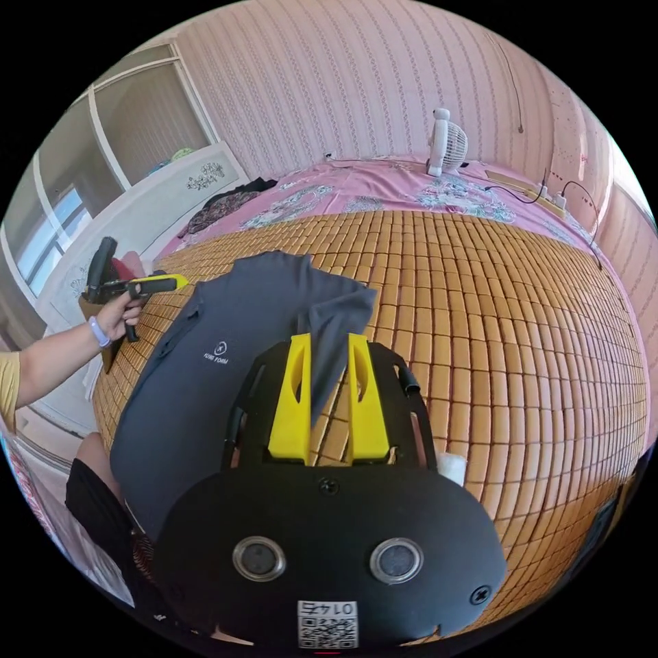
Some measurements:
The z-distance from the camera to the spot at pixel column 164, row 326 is 35.2cm.
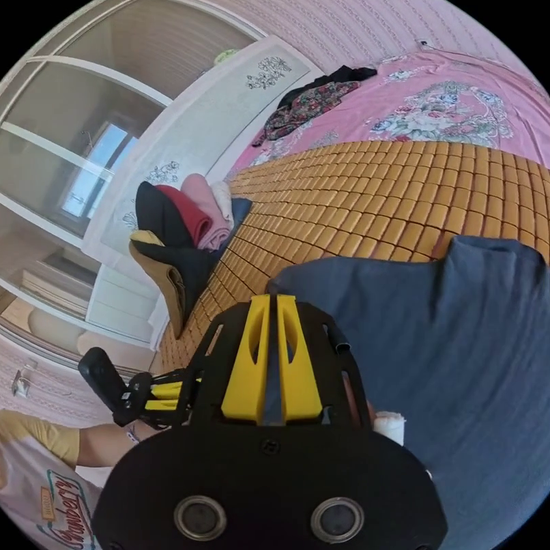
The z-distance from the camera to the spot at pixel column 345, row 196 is 27.0cm.
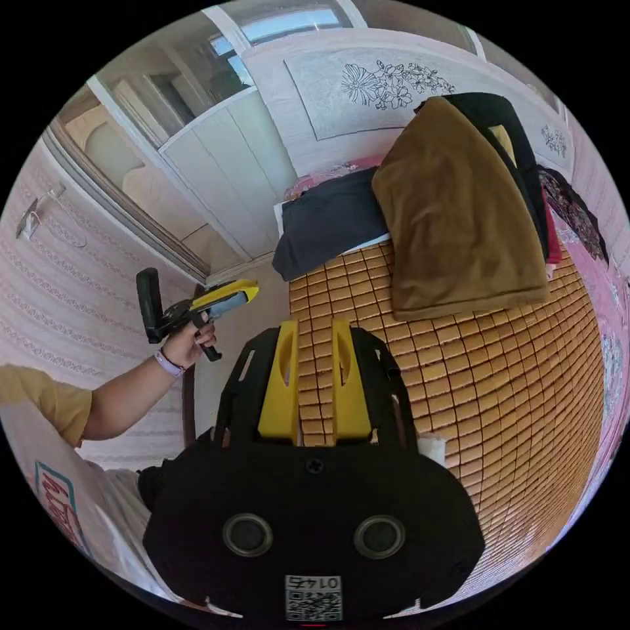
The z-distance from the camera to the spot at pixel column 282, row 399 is 6.9cm.
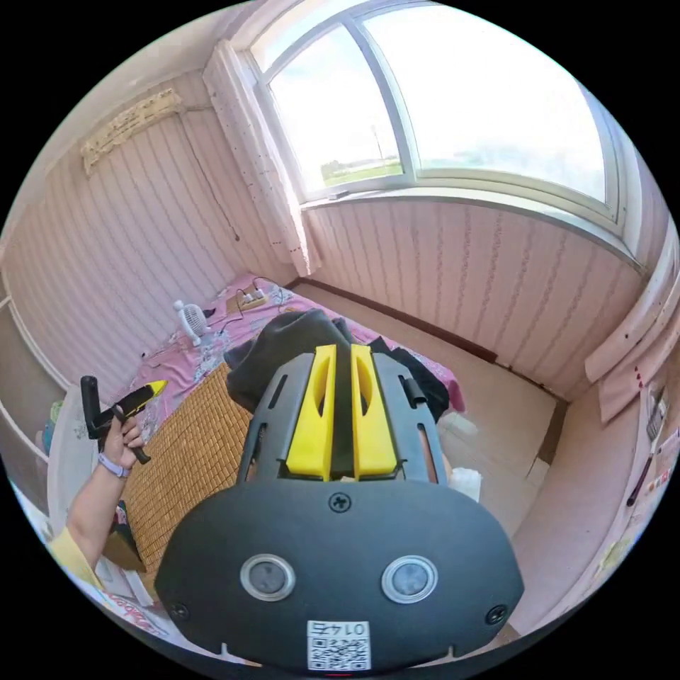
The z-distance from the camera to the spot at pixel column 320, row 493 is 4.7cm.
